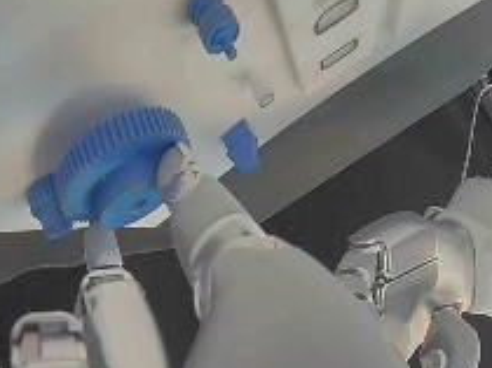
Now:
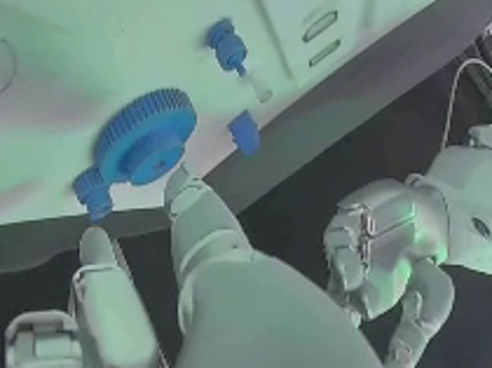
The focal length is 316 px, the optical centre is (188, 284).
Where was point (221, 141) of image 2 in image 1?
[213, 156]
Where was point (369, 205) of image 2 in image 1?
[386, 241]
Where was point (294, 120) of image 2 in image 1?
[299, 139]
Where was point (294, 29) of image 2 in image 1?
[303, 11]
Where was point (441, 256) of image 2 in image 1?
[465, 304]
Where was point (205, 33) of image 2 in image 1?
[183, 2]
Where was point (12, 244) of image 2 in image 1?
out of view
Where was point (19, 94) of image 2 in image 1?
out of view
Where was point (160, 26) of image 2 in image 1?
out of view
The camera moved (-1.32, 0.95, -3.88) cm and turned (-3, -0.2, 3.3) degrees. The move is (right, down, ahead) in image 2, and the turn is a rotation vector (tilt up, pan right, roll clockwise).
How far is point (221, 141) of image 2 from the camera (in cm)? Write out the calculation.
Same point in image 1: (213, 156)
Lens distortion: too large to triangulate
Depth ~ 26.4 cm
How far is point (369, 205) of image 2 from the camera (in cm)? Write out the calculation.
Same point in image 1: (386, 241)
Lens distortion: too large to triangulate
Depth ~ 21.7 cm
